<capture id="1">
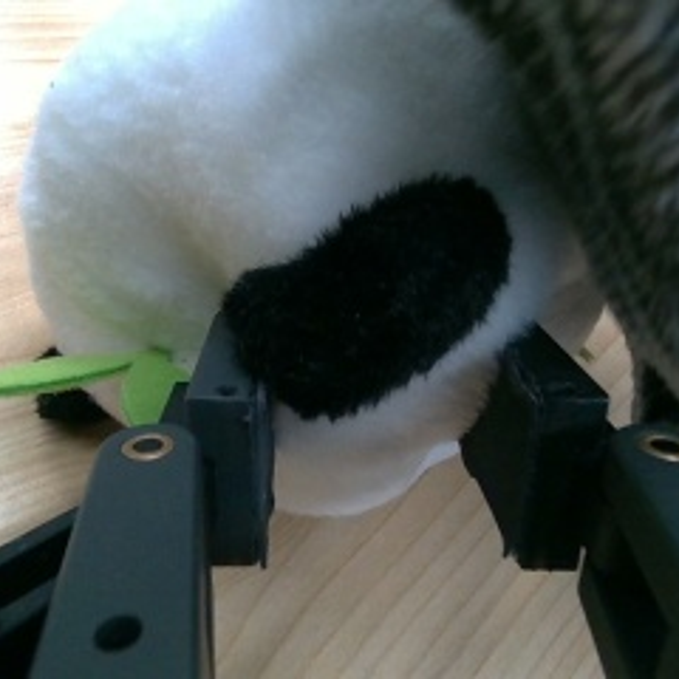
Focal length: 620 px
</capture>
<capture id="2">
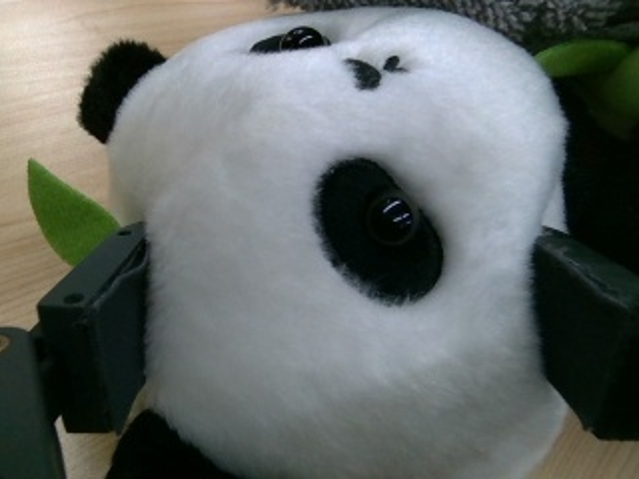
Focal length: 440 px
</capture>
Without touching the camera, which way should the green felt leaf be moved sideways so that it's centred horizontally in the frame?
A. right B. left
B
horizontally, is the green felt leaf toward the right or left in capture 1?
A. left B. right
A
